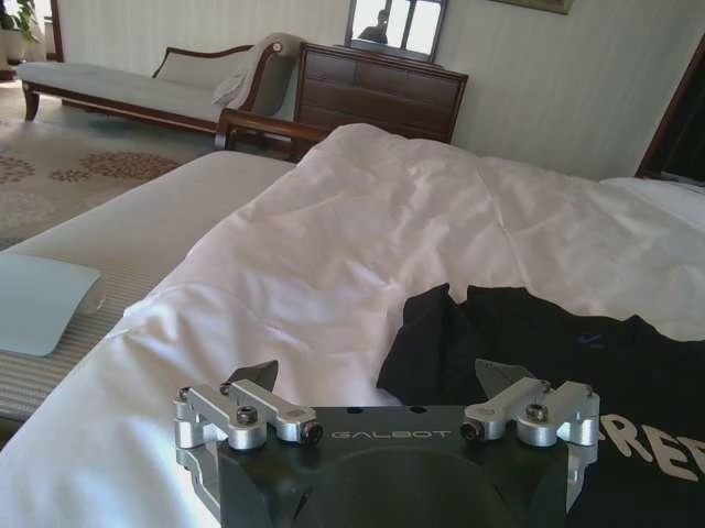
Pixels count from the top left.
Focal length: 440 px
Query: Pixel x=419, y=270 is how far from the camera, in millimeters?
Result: 640 mm
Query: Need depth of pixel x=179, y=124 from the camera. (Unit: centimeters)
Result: 301.6 cm
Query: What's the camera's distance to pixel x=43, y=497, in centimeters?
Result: 23.8 cm
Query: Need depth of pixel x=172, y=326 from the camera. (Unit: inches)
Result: 15.2 in
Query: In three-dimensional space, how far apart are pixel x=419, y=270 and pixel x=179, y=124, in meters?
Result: 2.898 m
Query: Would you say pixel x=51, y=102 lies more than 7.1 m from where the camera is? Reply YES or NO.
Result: NO
